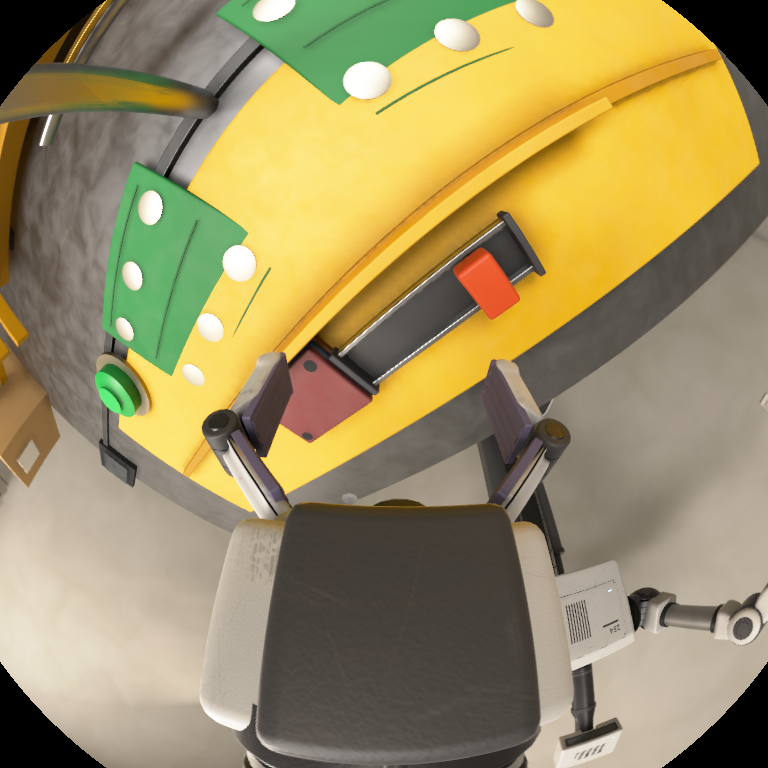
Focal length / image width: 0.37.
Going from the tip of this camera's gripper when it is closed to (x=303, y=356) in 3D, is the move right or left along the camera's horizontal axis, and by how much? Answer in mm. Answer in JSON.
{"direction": "left", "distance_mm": 89}

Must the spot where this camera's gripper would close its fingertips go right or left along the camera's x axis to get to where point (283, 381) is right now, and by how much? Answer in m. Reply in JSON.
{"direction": "left", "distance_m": 0.048}

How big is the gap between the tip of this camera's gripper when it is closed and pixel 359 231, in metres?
0.180

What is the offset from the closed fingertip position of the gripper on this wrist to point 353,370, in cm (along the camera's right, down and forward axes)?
(-3.6, -1.0, 17.8)

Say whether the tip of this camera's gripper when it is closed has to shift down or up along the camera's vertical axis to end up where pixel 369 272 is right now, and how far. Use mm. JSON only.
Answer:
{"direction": "up", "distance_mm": 83}

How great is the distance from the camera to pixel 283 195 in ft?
0.722

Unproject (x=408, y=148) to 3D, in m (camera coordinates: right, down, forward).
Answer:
(0.022, -0.208, 0.192)

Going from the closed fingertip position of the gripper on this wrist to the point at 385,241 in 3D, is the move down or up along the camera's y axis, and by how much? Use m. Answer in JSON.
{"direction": "up", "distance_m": 0.121}

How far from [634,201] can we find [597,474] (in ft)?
4.139

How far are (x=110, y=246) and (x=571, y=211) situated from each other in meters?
0.579

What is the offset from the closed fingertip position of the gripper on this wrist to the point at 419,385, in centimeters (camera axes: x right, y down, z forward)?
(4.3, 0.6, 22.5)

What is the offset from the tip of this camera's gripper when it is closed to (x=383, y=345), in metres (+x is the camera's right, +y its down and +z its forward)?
(-0.003, -0.038, 0.175)

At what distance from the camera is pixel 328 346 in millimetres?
323

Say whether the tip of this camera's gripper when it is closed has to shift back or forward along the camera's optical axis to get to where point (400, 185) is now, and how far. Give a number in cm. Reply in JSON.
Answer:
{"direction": "forward", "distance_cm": 7.9}

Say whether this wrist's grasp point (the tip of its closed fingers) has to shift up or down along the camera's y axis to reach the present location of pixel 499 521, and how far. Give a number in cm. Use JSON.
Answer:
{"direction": "down", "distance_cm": 2.3}

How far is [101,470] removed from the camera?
1193mm

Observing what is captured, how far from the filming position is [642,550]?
2.152ft

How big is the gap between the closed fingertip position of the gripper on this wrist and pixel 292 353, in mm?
158

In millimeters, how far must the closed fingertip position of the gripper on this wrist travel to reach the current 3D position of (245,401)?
67

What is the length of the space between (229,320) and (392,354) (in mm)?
203
